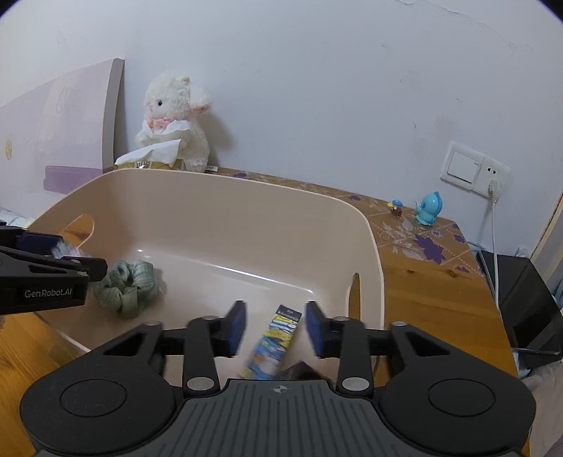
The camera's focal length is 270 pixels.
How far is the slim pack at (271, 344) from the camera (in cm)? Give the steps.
True size ≈ 2.6 cm
Edges: (259, 339), (287, 352)
Apparent size = sqrt((287 - 259)^2 + (352 - 339)^2) = 31 px
Depth = focal length * true size / apparent size = 270 * 2.6 / 31 = 22.6 cm
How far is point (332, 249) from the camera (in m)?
0.261
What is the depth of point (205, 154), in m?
0.523
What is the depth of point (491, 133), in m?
0.380
